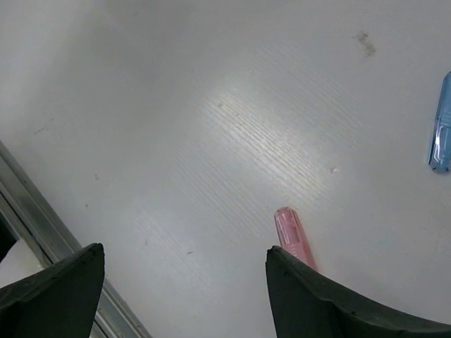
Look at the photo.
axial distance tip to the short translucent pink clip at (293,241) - 11.1 centimetres
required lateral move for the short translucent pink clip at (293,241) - right
